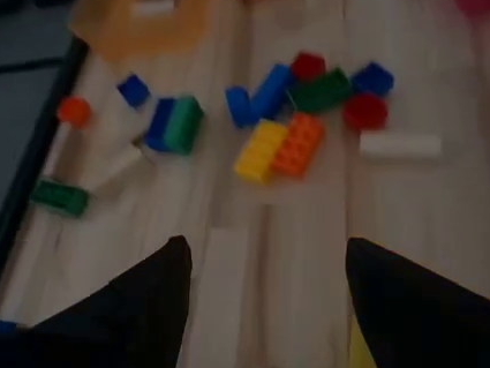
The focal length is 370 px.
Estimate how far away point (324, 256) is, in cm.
33.8
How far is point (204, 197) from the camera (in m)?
0.402
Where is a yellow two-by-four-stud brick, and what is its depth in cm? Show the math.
Location: (251, 166)
Edges: (246, 144), (274, 156)
Apparent span = sqrt((274 - 246)^2 + (156 - 144)^2) = 30 px
Actual span: about 3.3 cm
Distance from the camera = focal length * actual span / apparent span = 370 * 3.3 / 30 = 40.7 cm
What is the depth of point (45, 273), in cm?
41.5
